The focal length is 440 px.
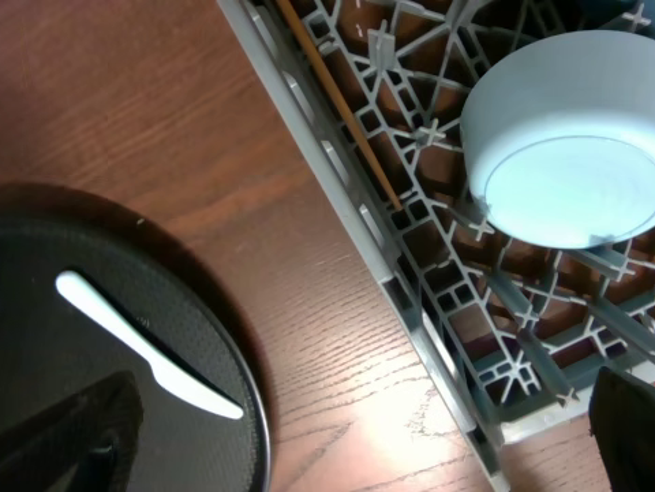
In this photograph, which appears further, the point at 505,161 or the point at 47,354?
the point at 47,354

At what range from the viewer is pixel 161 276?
0.34m

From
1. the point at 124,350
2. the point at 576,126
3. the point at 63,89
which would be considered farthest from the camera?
the point at 124,350

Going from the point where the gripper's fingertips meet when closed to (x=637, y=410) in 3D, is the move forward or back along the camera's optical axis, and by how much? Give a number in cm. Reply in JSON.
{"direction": "back", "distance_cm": 1.9}

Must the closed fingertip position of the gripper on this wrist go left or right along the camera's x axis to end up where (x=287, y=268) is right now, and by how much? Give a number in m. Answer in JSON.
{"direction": "left", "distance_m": 0.037}

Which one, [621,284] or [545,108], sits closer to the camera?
[545,108]

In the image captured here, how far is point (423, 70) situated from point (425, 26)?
2.7 cm

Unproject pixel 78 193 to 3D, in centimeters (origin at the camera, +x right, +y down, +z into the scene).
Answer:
(-18.5, -3.9, 34.5)

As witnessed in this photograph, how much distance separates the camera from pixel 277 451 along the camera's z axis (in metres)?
0.37

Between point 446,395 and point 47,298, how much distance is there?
31.2cm

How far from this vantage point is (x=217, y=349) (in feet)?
1.14

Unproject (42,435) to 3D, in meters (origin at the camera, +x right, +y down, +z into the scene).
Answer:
(-0.043, 0.029, 0.071)

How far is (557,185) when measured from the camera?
0.20m

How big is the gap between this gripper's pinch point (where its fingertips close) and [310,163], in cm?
14.3

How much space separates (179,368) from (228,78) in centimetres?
22.1

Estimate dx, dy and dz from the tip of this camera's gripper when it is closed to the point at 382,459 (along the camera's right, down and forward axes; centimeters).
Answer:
(3.7, 13.9, 26.3)

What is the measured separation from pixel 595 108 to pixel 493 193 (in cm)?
6.1

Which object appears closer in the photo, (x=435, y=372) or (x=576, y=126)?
(x=576, y=126)

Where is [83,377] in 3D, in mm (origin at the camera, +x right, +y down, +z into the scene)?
(-196, 106, 374)

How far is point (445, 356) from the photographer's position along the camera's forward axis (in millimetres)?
247

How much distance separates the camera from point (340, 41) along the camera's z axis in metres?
0.28

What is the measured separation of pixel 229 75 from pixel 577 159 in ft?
0.76

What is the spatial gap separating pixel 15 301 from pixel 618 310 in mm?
440

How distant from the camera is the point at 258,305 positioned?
1.130 ft

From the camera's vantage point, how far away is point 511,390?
12.34 inches

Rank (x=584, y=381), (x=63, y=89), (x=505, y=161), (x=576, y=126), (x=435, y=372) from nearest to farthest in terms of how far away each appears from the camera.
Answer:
(x=576, y=126) < (x=505, y=161) < (x=435, y=372) < (x=584, y=381) < (x=63, y=89)

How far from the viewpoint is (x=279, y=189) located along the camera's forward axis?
1.061ft
